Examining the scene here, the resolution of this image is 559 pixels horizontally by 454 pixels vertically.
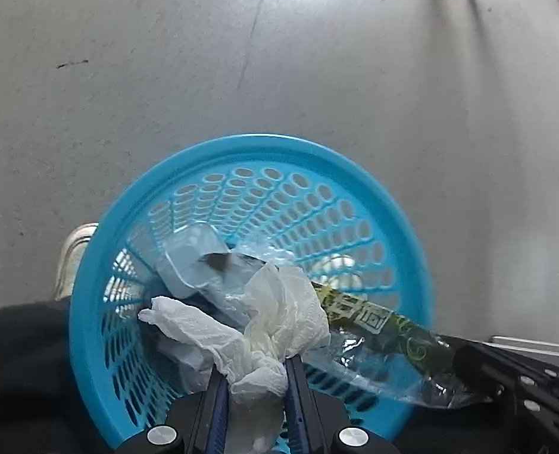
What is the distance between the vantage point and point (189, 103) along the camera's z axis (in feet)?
1.634

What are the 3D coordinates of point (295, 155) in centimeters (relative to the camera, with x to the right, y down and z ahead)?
(1.2, -5.2, 26.2)

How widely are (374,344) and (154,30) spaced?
549 mm

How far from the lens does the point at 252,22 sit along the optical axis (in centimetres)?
55.5

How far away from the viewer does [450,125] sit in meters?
0.674

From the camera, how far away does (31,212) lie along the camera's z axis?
40.2 centimetres

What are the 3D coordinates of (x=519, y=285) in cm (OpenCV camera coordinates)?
(54.5, 11.1, 69.4)

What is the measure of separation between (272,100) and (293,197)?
0.917ft

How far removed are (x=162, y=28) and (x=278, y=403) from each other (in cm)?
57.4

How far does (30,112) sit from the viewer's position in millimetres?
417

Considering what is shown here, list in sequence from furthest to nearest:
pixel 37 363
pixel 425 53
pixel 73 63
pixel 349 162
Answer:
pixel 425 53 → pixel 73 63 → pixel 349 162 → pixel 37 363

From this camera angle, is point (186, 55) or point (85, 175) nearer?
point (85, 175)

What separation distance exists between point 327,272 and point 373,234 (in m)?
0.088

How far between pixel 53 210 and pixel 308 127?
387mm

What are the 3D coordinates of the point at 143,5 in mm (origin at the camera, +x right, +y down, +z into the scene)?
(-212, -376, 497)

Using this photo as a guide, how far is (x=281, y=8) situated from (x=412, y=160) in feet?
1.181

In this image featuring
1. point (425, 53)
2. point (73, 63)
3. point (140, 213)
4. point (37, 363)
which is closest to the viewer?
point (37, 363)

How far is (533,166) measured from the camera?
0.781m

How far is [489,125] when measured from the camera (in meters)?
0.729

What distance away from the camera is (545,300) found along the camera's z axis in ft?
2.412

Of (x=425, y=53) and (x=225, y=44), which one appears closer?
(x=225, y=44)

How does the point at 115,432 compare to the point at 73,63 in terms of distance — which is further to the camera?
the point at 73,63

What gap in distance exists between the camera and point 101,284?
0.209m
